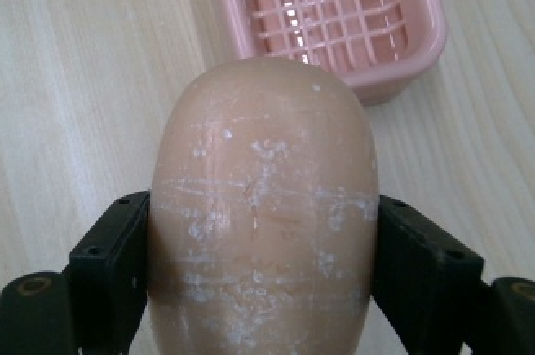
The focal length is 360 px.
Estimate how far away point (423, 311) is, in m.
0.069
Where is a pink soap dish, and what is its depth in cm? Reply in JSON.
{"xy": [372, 36], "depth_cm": 15.3}
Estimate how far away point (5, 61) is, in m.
0.173
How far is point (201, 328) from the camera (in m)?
0.075
